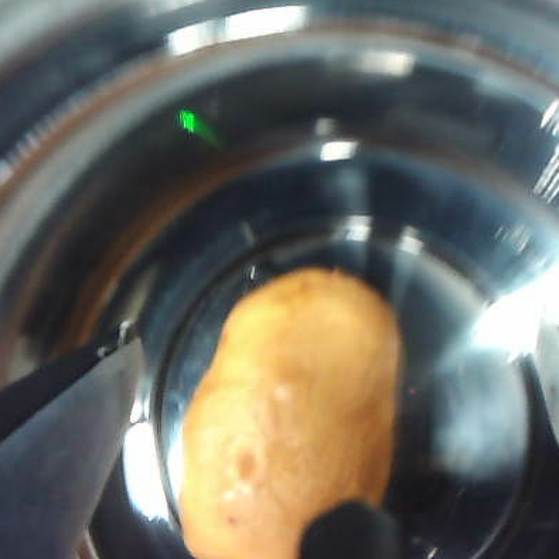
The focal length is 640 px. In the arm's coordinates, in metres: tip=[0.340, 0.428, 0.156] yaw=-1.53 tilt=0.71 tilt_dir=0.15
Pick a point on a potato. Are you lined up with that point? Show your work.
Potato: pixel (292, 411)
Where the gripper would land if lowered straight down: (351, 358)
Gap right in the picture ~ -0.015 m
Gap up in the picture ~ -0.012 m
Picture right, in the arm's axes = (cos(yaw), sin(yaw)) = (cos(-1.53), sin(-1.53)) = (0.041, -0.999)
Picture up, in the arm's axes = (-sin(yaw), cos(yaw)) = (0.999, 0.041)
Move = gap right * picture right + gap up * picture up = -0.015 * (0.041, -0.999) + (-0.012) * (0.999, 0.041) = (-0.013, 0.014) m
Goal = tip + move = (0.340, 0.428) + (-0.013, 0.014) = (0.327, 0.442) m
Distance to move = sqrt((-0.013)**2 + 0.014**2) = 0.019 m
Lined up (within 0.02 m)? 0.019 < 0.02, so yes
